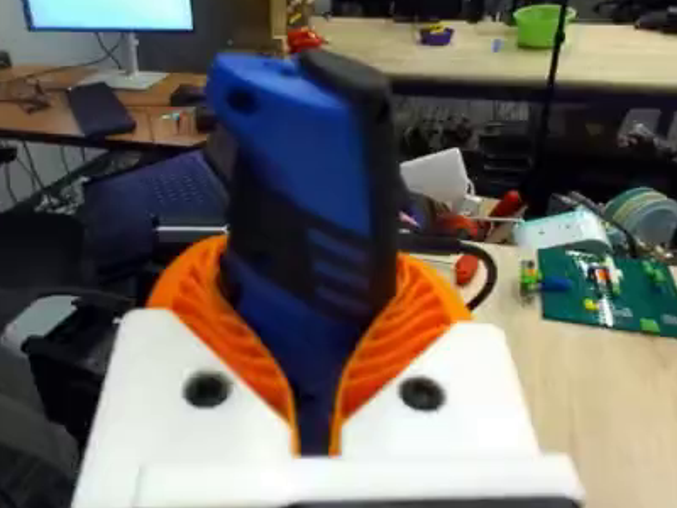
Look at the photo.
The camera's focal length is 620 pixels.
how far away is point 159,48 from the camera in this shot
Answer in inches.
84.2 inches

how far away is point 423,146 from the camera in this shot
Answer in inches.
111.8 inches

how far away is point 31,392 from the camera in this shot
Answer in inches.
15.6 inches

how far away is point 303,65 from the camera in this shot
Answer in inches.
6.0 inches

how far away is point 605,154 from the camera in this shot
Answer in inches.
84.2 inches

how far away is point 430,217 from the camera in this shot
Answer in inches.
42.6 inches

